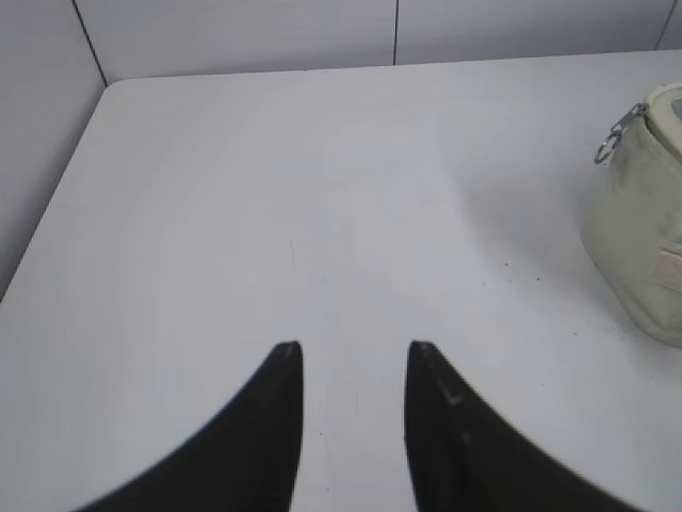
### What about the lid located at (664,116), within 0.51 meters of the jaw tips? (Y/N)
Y.

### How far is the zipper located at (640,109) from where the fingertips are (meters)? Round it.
0.36 meters.

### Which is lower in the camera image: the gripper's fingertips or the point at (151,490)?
The point at (151,490).

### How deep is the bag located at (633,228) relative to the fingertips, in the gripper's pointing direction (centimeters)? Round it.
27 centimeters.

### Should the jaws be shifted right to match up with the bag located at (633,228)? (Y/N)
Y.

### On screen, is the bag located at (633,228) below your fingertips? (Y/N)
N.

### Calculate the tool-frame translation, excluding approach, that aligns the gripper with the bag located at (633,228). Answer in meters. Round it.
Right: 0.21 meters, down: 0.06 meters.

